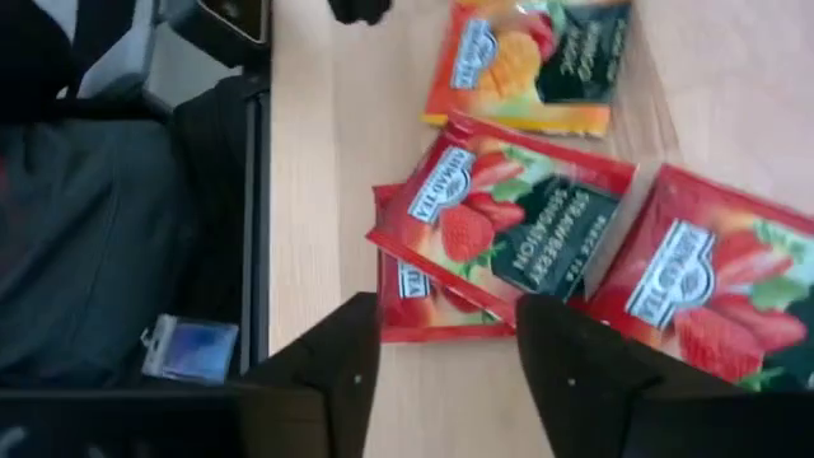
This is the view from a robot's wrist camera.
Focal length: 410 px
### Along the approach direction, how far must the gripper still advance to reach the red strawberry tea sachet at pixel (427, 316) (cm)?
3.8 cm

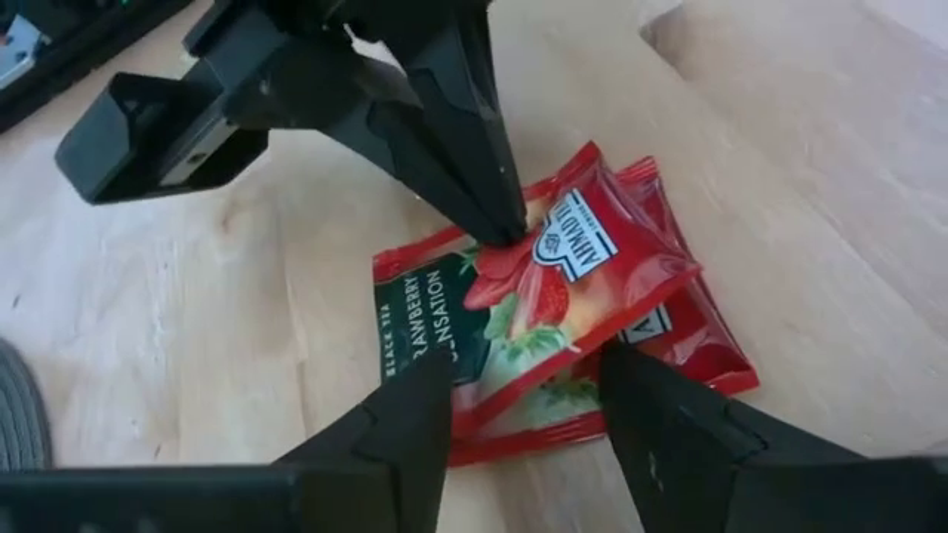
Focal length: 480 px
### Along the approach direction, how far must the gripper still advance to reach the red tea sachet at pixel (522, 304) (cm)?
0.5 cm

